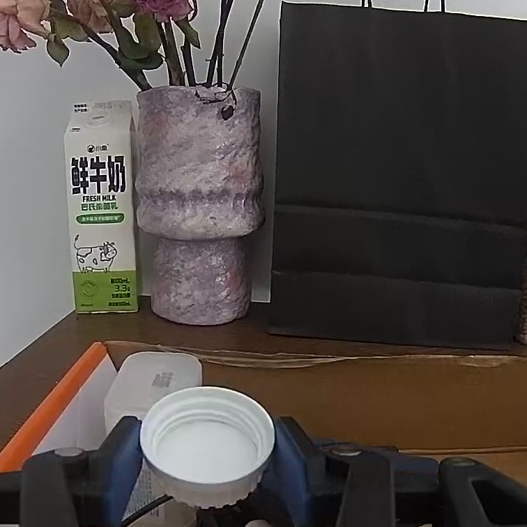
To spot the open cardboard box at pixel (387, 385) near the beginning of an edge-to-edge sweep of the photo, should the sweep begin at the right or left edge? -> Right
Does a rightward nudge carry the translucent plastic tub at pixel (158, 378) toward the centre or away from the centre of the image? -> Toward the centre
